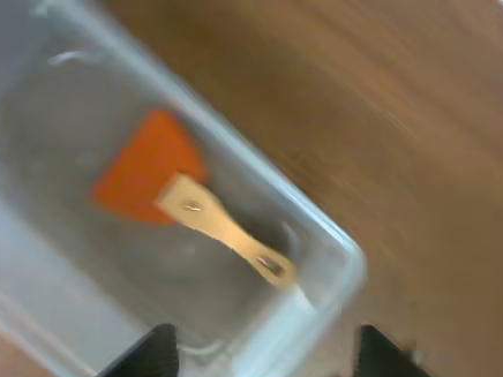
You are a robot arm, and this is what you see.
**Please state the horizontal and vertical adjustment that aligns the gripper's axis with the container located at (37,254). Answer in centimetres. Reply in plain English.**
To center the container located at (37,254) on the tool axis, the gripper moves 20.1 centimetres left and 10.2 centimetres down.

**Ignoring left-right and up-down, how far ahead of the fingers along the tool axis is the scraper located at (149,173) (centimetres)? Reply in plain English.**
Counting only the direction the gripper points, the scraper located at (149,173) is ahead of the jaw tips by 23.3 centimetres.

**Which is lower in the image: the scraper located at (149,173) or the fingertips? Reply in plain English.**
In the image, the fingertips appear lower than the scraper located at (149,173).

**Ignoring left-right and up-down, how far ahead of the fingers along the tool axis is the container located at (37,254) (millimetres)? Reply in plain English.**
Counting only the direction the gripper points, the container located at (37,254) is ahead of the jaw tips by 205 millimetres.

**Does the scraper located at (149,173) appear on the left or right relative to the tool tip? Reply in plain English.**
Measured against the claw, the scraper located at (149,173) lies left.

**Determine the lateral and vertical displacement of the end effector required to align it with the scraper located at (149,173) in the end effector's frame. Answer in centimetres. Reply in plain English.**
The alignment correction needed for the scraper located at (149,173) in gripper coordinates is 10.2 centimetres left and 3.7 centimetres down.

